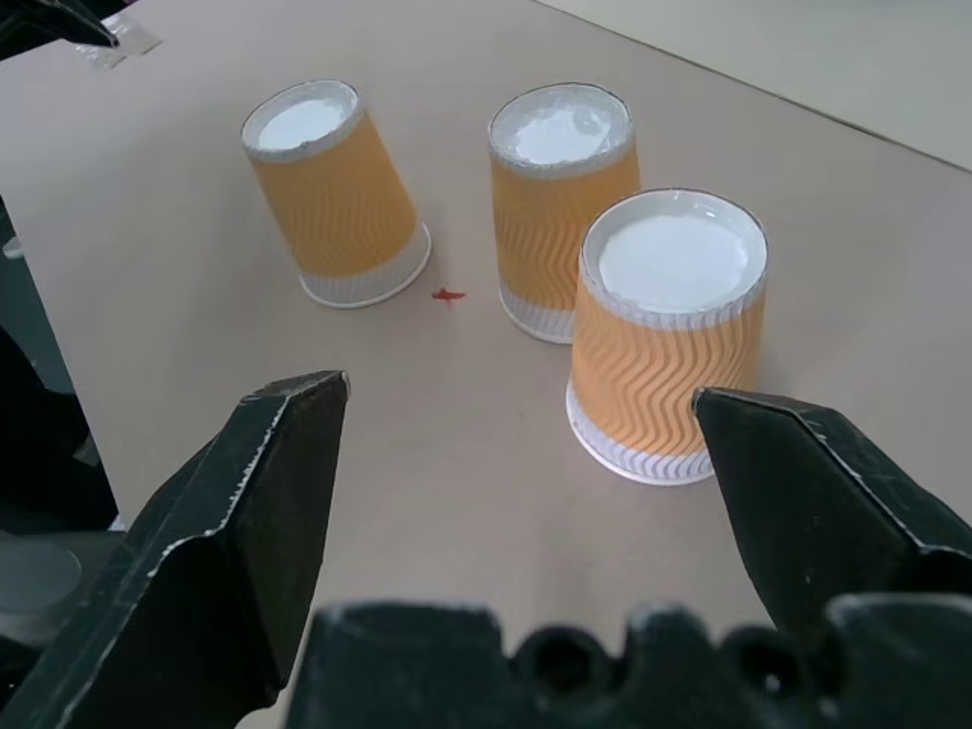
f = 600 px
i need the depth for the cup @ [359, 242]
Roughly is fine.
Roughly 28 centimeters.
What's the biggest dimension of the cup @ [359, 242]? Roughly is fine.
Roughly 11 centimeters.
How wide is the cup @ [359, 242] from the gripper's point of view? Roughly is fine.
Roughly 6 centimeters.
